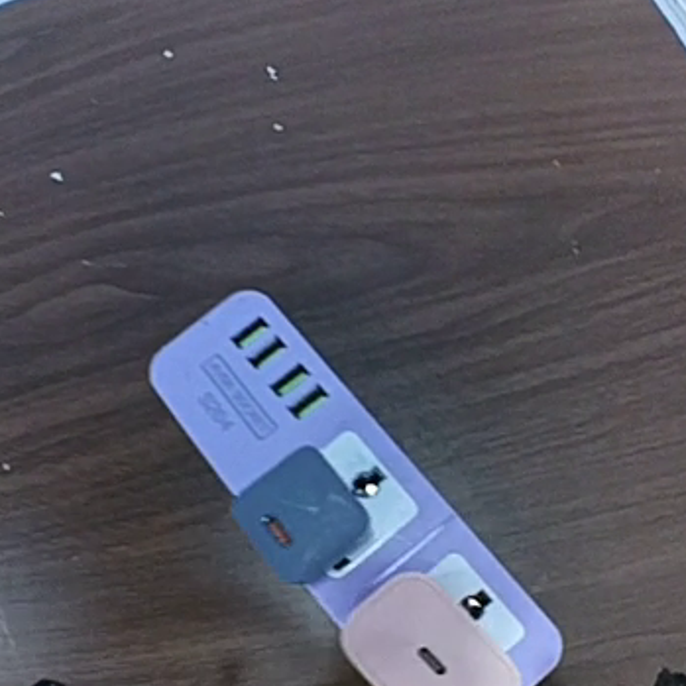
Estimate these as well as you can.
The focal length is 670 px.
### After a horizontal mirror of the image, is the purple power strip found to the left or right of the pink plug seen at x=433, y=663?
right

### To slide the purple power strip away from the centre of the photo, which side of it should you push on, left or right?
right

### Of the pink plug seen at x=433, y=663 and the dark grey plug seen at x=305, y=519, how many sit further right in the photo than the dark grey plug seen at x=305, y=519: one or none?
one

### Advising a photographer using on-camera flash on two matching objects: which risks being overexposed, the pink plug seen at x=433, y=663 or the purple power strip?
the pink plug

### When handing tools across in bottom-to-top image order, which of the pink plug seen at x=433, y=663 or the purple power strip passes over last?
the purple power strip

